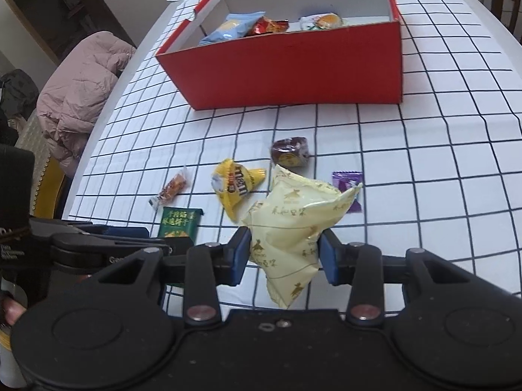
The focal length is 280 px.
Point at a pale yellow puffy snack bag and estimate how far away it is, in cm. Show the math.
Position in the image: (287, 222)
Edge pixels: (249, 209), (316, 243)
Span in pixels = √((316 − 249)² + (243 − 209)²) = 75 px
Actual span ≈ 3.8 cm
Depth = focal length × actual span / span in pixels = 280 × 3.8 / 75 = 14.2 cm
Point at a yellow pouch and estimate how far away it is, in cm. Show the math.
Position in the image: (233, 182)
Edge pixels: (214, 172), (247, 194)
Span in pixels = √((247 − 214)² + (194 − 172)²) = 40 px
Actual span ≈ 3.9 cm
Depth = focal length × actual span / span in pixels = 280 × 3.9 / 40 = 27.3 cm
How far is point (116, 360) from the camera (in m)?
0.036
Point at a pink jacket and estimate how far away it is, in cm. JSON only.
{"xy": [71, 101], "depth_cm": 84.3}
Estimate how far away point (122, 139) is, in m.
0.419
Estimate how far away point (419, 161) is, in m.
0.252
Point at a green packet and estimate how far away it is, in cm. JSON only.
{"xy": [179, 222], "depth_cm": 28.0}
